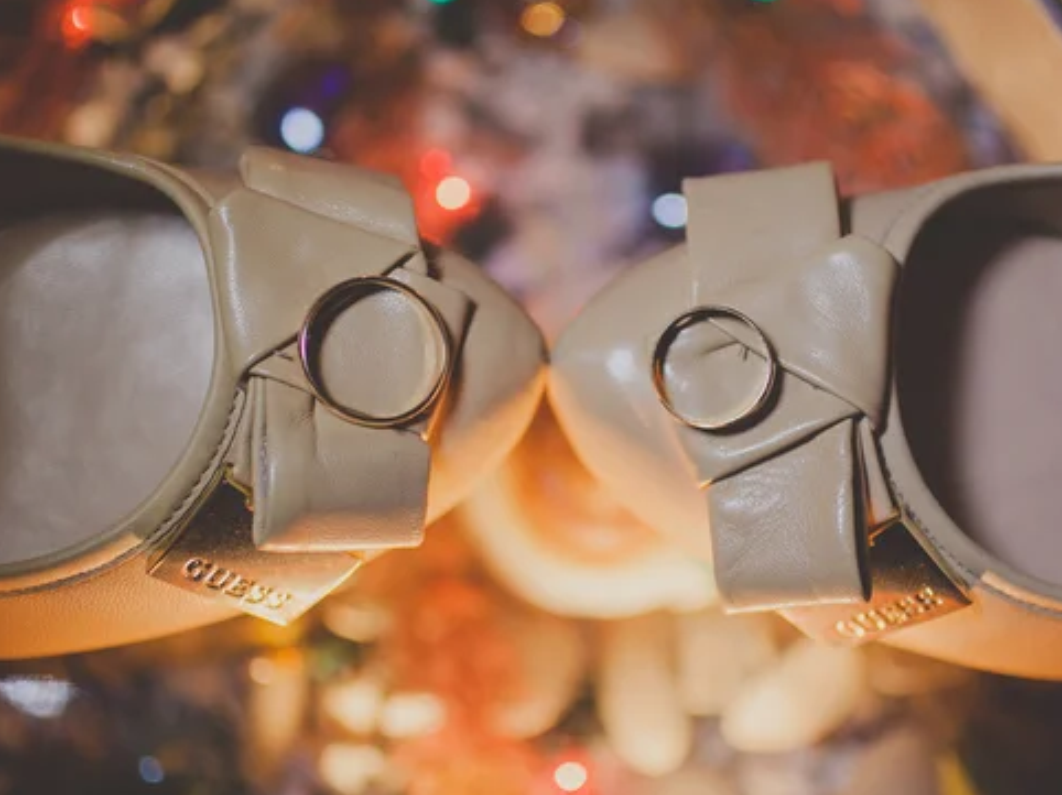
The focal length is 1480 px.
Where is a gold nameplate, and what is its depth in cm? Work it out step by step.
Location: (245, 564)
Opposite edges: (170, 542), (333, 589)
Apparent span = sqrt((333 - 170)^2 + (589 - 542)^2) = 170 px
Real span: about 2.3 cm
Depth = focal length * real span / apparent span = 1480 * 2.3 / 170 = 20.0 cm
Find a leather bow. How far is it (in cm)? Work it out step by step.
Location: (814, 390)
Opposite edges: (774, 175), (796, 602)
Apparent span = sqrt((796 - 774)^2 + (602 - 175)^2) = 428 px
Real span: about 5.7 cm
Depth = focal length * real span / apparent span = 1480 * 5.7 / 428 = 19.7 cm
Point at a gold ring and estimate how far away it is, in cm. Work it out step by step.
Location: (333, 311)
Opposite edges: (316, 302), (435, 406)
Apparent span = sqrt((435 - 316)^2 + (406 - 302)^2) = 158 px
Real span: about 2.1 cm
Depth = focal length * real span / apparent span = 1480 * 2.1 / 158 = 19.7 cm
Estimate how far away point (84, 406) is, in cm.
21.9
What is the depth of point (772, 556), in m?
0.20
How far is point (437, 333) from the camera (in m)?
0.20
